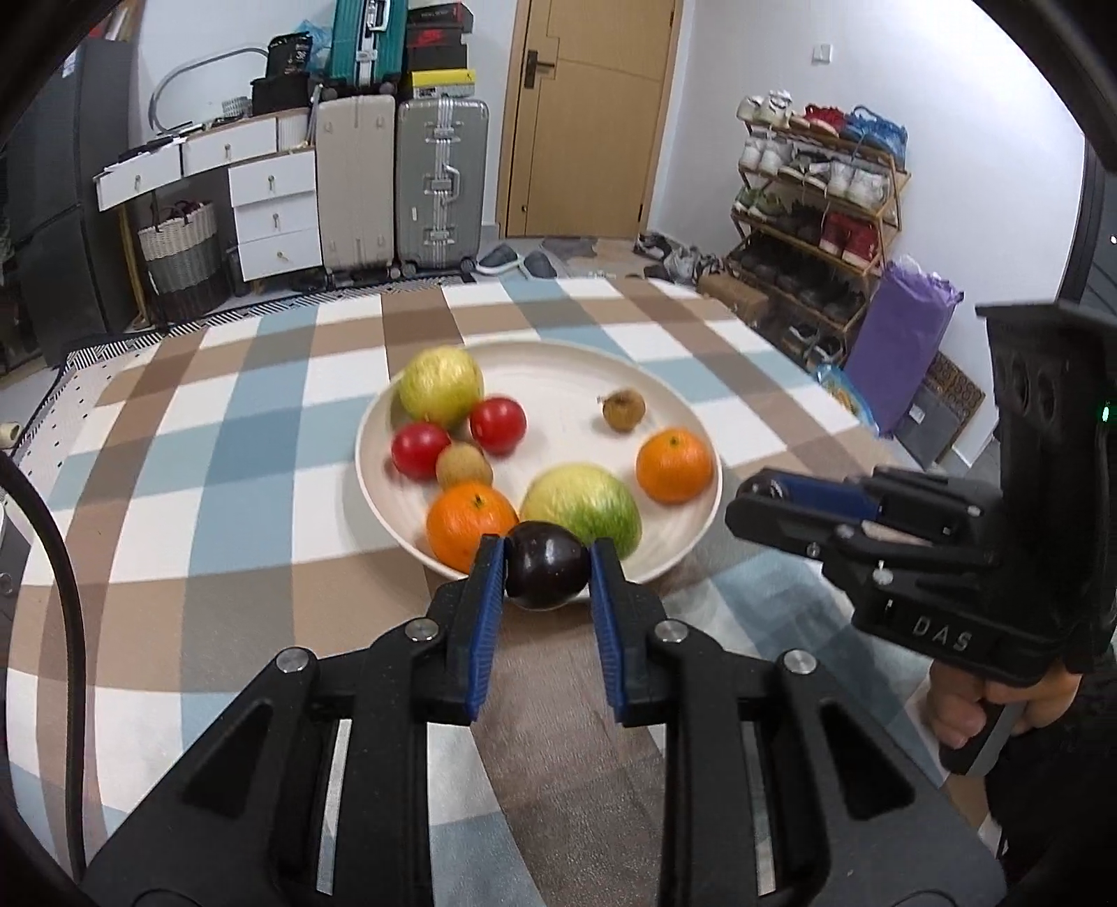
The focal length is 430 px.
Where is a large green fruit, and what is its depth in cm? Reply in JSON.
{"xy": [583, 506], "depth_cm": 18.4}
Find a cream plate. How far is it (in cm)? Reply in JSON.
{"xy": [559, 370], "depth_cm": 32.4}
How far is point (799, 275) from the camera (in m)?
1.497
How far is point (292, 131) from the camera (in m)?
1.142
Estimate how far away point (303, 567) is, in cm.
19.7
